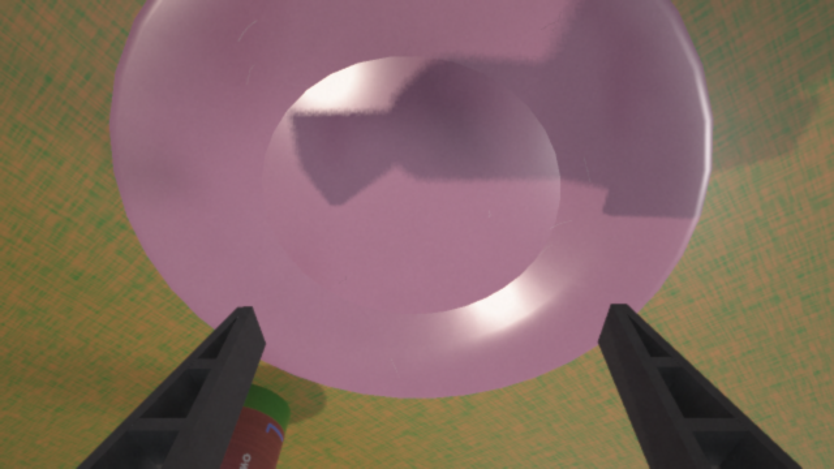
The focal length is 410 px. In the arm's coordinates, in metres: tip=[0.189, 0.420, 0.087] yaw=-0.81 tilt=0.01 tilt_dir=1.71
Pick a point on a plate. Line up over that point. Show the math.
Plate: pixel (413, 176)
Spot straight below the gripper: (429, 214)
Error right in the picture ≈ -0.006 m
Error up in the picture ≈ 0.018 m
Picture right, in the arm's axes = (cos(yaw), sin(yaw)) = (cos(-0.81), sin(-0.81)) = (0.689, -0.724)
Picture up, in the arm's axes = (-sin(yaw), cos(yaw)) = (0.724, 0.689)
Move = error right * picture right + error up * picture up = -0.006 * (0.689, -0.724) + 0.018 * (0.724, 0.689) = (0.009, 0.017) m
Target = tip + move = (0.189, 0.420) + (0.009, 0.017) = (0.198, 0.437) m
Distance to move = sqrt(0.009^2 + 0.017^2) = 0.019 m
Lined up before the move (within 0.02 m)? 0.019 < 0.02, so yes
